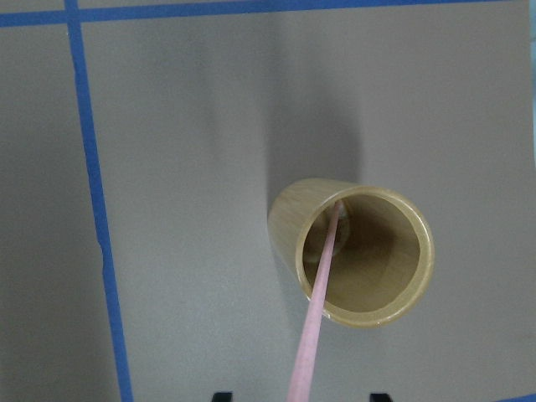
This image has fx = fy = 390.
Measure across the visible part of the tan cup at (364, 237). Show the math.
Actual span ≈ 7.6 cm
Endpoints: (299, 281), (413, 205)
Span in the image = √((413 − 299)² + (281 − 205)²) = 137 px
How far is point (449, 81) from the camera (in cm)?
34.7
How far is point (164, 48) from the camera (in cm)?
31.2
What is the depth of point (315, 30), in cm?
32.7
